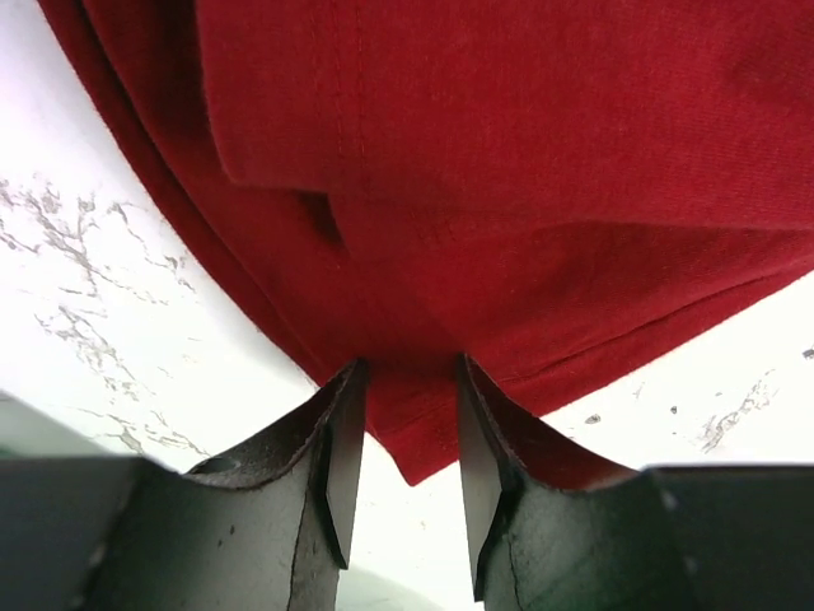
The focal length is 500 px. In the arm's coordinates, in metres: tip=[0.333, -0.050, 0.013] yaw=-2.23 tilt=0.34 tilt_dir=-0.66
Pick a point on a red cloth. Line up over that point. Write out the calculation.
Red cloth: pixel (543, 187)
Going straight down, the gripper lands at: (408, 363)
Offset right in the image ≈ 0.027 m
Offset up in the image ≈ 0.064 m
Image right, in the arm's axes = (cos(yaw), sin(yaw)) = (cos(-2.23), sin(-2.23)) = (-0.612, -0.790)
Image up, in the arm's axes = (-sin(yaw), cos(yaw)) = (0.790, -0.612)
Move = offset right × image right + offset up × image up = 0.027 × (-0.612, -0.790) + 0.064 × (0.790, -0.612) = (0.034, -0.060) m
Goal = tip + move = (0.333, -0.050) + (0.034, -0.060) = (0.367, -0.110) m
Distance to move = √(0.034² + (-0.060)²) = 0.069 m
Lined up to begin with (within 0.02 m)? 0.069 ≥ 0.02, so no
